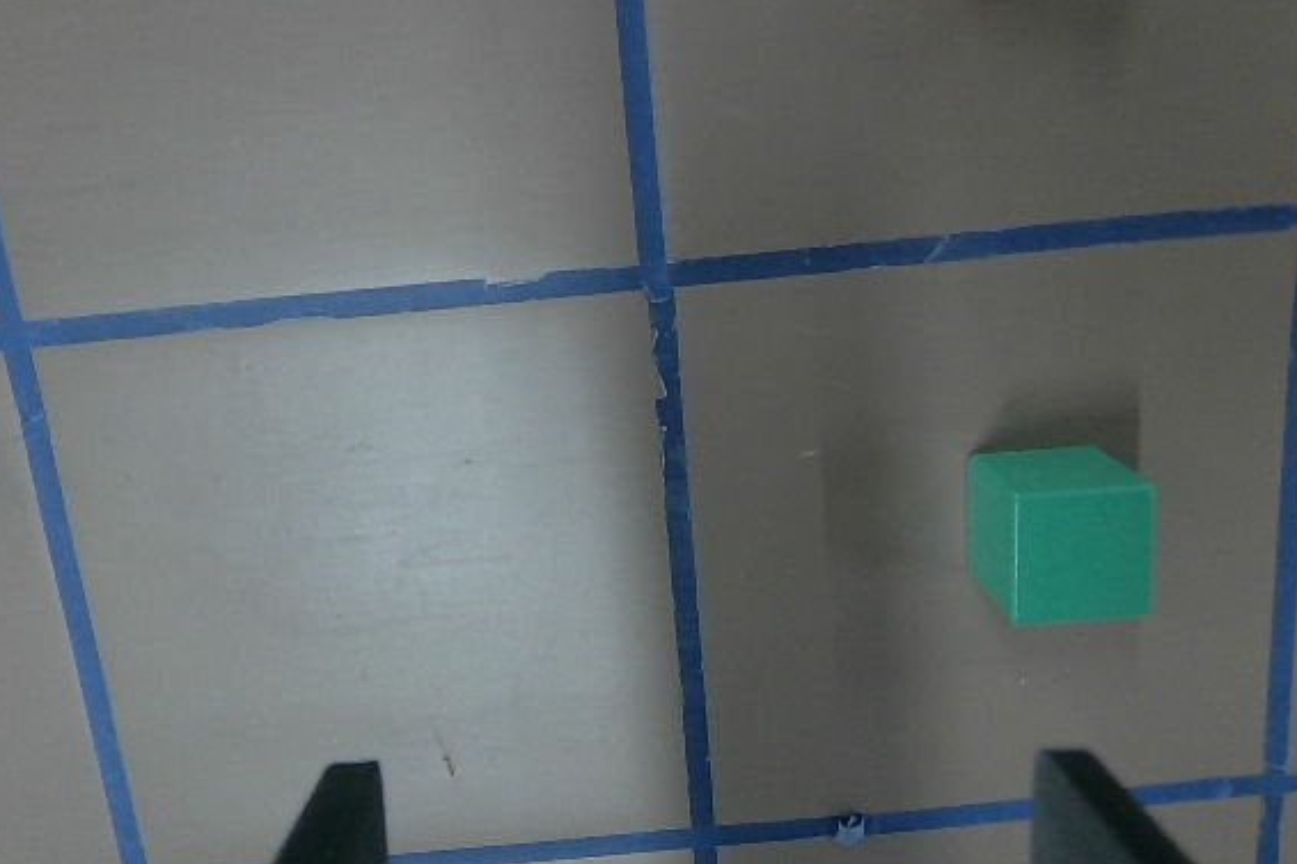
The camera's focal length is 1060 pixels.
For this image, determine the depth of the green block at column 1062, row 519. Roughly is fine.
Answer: 36 centimetres
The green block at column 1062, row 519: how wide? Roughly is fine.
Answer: 6 centimetres
